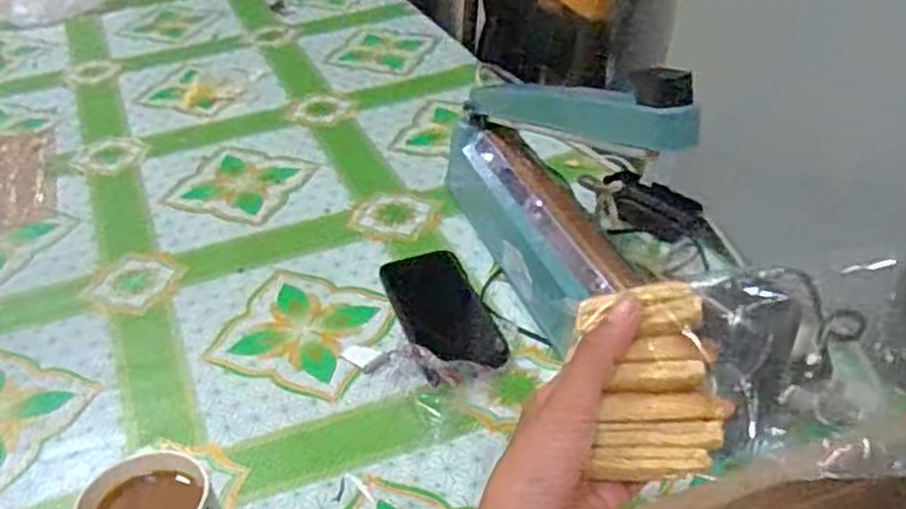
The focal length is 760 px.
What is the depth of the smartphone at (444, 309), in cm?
72.3
